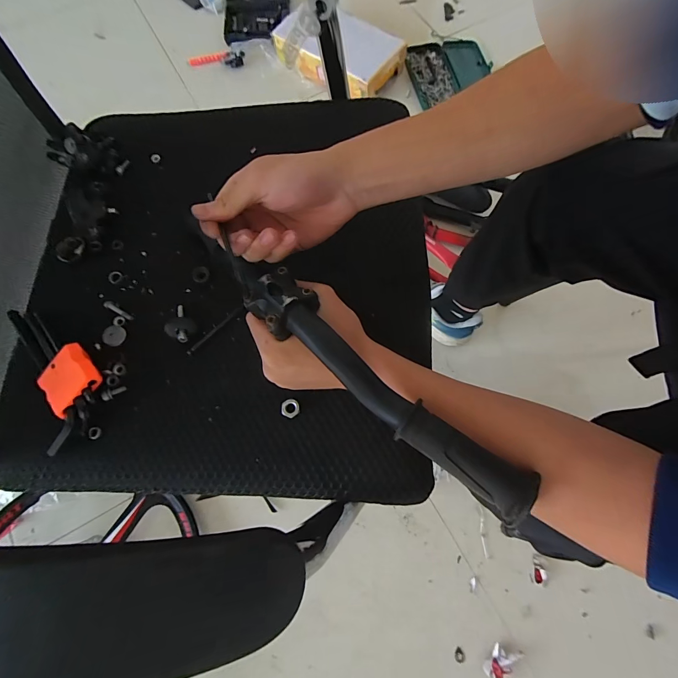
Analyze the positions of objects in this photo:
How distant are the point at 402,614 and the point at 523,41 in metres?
1.631

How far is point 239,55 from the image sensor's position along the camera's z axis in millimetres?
1042

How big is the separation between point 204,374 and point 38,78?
104.1 centimetres

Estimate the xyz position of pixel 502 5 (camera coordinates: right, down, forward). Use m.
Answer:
(0.541, -1.107, 1.133)

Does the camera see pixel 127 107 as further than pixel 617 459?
Yes

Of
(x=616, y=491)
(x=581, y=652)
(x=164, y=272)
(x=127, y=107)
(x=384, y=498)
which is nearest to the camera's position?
(x=616, y=491)

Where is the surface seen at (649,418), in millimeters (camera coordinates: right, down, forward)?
(292, 75, 321)

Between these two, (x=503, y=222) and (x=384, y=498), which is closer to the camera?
(x=384, y=498)

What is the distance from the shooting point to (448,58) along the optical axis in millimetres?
1055

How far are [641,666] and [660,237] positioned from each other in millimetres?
764

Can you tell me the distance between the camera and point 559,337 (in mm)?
828

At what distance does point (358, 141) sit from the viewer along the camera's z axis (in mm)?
269

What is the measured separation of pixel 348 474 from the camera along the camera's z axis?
308 millimetres

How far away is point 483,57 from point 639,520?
1344 millimetres

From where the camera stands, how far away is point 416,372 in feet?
0.892

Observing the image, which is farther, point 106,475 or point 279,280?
point 106,475

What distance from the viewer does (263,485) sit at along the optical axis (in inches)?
12.37

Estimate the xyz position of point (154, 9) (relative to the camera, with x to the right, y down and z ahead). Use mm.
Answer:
(-622, -1109, 1151)

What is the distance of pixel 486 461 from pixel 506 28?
1461 millimetres

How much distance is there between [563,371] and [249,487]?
0.798 meters

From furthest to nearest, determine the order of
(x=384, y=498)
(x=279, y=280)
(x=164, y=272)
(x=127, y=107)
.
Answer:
(x=127, y=107), (x=164, y=272), (x=384, y=498), (x=279, y=280)

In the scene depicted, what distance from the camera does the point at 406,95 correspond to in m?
1.035

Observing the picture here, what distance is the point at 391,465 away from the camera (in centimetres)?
31.0
